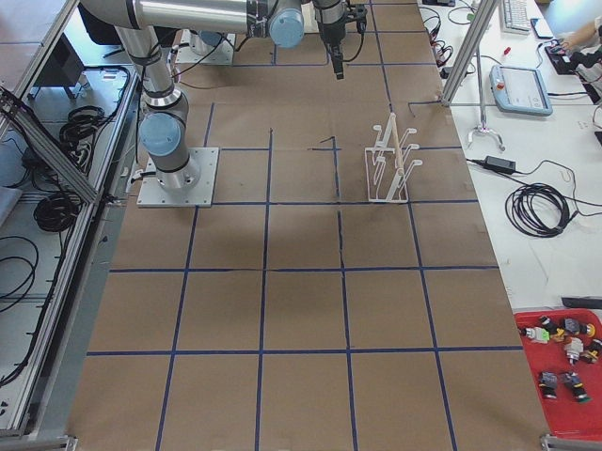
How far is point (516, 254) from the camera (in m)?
1.16
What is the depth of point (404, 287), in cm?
103.2
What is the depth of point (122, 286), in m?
1.04
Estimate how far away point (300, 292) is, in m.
1.03
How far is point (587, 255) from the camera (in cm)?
115.3
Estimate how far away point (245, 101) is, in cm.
143.2
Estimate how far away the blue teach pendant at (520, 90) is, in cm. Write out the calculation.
Real size ≈ 22.7 cm
Edges: (493, 90), (546, 90)
Size in the image = 546 - 493 = 53 px
Focal length ≈ 350 px
Distance = focal length * real size / size in the image = 350 * 22.7 / 53 = 149.9 cm
